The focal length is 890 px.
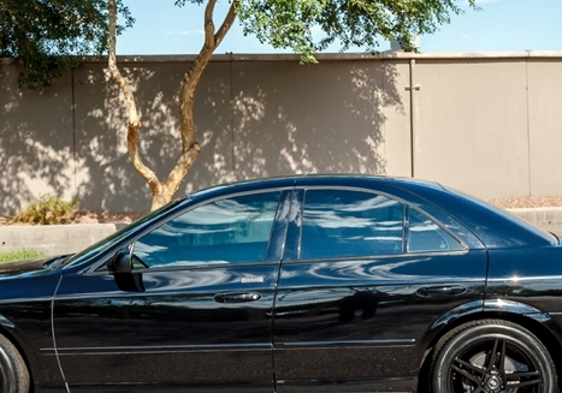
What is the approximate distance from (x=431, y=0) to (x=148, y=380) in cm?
985

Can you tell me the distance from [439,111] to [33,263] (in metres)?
12.6

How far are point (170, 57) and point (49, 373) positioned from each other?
11.5 metres

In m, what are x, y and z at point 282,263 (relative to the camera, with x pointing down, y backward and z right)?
(0.40, -5.34, 0.01)

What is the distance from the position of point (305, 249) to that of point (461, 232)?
3.09 ft

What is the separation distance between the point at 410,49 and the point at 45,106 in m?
6.67

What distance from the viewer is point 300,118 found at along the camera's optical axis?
55.7 ft

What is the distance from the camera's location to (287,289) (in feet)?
17.2

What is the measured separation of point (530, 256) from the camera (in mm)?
5276

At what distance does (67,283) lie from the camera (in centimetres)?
546

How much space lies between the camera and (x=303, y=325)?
5237 millimetres

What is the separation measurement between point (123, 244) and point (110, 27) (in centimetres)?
799

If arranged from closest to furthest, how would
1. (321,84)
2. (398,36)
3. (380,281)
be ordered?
(380,281) → (398,36) → (321,84)

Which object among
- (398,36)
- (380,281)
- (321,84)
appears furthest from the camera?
(321,84)

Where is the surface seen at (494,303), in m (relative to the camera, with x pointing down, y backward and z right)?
(0.62, -5.18, 1.23)

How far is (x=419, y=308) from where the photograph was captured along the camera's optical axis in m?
5.20

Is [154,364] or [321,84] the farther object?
[321,84]

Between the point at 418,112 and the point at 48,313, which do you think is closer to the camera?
the point at 48,313

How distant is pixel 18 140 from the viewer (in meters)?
16.1

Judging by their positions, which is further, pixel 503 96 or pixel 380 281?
pixel 503 96

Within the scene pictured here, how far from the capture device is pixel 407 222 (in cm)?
543

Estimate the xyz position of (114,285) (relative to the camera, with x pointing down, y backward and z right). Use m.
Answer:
(0.54, -5.40, -1.00)

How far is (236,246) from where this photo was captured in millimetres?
5459
